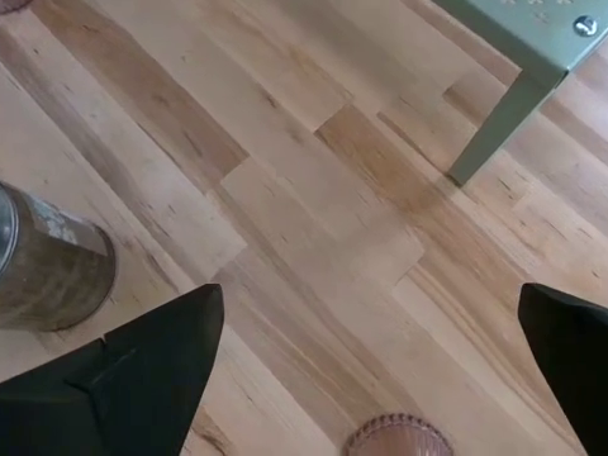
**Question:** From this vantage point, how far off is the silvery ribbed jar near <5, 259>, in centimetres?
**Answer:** Approximately 20.1cm.

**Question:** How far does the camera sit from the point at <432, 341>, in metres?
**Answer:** Approximately 0.257m.

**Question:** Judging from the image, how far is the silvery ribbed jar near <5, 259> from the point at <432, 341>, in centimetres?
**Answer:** Approximately 23.5cm.

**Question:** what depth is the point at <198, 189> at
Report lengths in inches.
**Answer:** Approximately 11.8in.

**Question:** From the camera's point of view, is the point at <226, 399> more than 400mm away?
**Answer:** No.

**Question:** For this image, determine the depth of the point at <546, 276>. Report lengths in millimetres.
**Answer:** Approximately 261mm.

